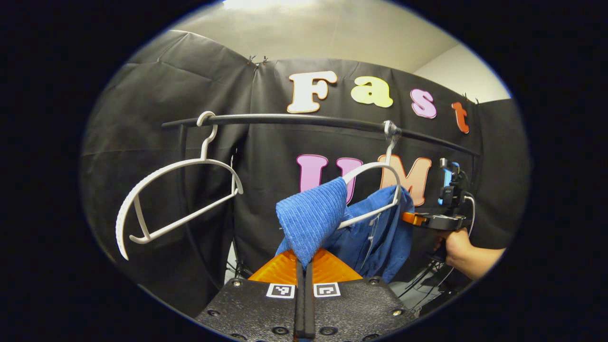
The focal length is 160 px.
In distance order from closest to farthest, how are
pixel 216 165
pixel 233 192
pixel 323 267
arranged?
pixel 323 267 < pixel 233 192 < pixel 216 165

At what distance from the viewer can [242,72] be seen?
24.42 inches

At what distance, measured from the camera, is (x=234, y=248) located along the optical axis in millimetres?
760

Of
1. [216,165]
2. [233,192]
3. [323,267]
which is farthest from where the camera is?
[216,165]

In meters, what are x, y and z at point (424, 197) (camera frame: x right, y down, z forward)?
(0.618, 0.135, 0.589)

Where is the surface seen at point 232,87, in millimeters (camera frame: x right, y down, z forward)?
(-373, -513, 597)

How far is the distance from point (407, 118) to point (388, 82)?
0.258m

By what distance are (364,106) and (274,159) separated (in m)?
0.530

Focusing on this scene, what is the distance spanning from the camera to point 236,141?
66.8cm

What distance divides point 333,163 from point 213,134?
0.533 meters

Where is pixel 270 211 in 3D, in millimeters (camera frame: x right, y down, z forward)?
(-174, 213, 726)

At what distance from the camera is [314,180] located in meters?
0.689

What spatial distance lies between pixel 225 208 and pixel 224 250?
27.2cm

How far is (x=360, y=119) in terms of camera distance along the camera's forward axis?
2.127 feet

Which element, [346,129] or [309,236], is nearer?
[309,236]

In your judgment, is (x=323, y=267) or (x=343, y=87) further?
(x=343, y=87)

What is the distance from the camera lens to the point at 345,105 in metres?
0.646

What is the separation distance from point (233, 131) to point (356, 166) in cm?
60.5

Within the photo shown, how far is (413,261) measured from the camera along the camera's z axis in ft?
1.773

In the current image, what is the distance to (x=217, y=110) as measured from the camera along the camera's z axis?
554mm

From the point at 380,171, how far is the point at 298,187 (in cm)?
40.5

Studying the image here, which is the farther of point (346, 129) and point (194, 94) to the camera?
point (346, 129)

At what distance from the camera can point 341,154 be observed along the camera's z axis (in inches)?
26.07
